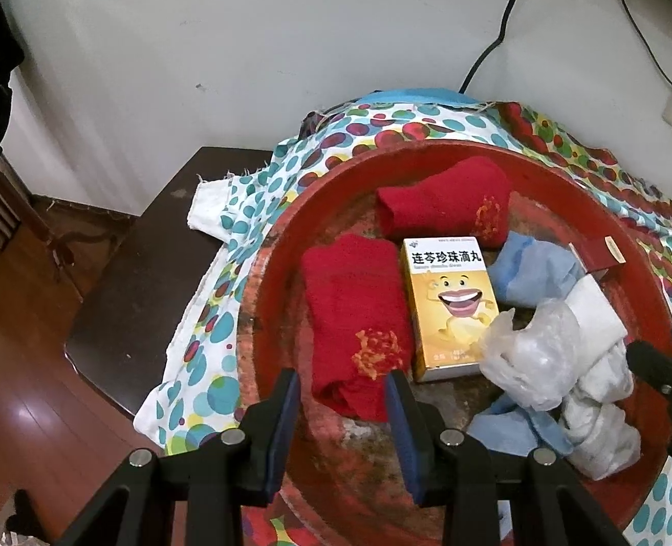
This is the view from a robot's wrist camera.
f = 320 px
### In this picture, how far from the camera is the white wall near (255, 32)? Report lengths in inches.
Estimated at 14.1 inches.

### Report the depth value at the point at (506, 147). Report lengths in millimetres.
Close to 283 millimetres.

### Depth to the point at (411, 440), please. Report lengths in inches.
The depth is 2.9 inches.

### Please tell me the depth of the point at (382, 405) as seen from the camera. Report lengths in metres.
0.139 metres, roughly.

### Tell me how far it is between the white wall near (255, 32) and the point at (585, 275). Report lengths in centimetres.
Approximately 50.3 centimetres.

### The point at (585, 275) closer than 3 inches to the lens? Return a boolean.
false

